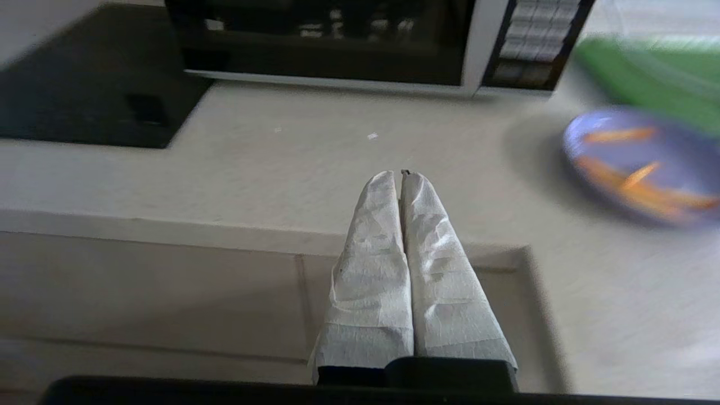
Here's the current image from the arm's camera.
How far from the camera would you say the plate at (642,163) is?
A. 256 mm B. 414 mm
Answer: B
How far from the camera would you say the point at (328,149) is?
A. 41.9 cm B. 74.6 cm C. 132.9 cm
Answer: A
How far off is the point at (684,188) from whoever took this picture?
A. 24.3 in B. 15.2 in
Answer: B
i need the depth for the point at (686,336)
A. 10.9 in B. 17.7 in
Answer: A
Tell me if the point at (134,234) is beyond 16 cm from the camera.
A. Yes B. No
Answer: A
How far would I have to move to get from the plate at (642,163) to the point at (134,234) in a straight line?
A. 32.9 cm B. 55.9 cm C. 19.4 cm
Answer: B
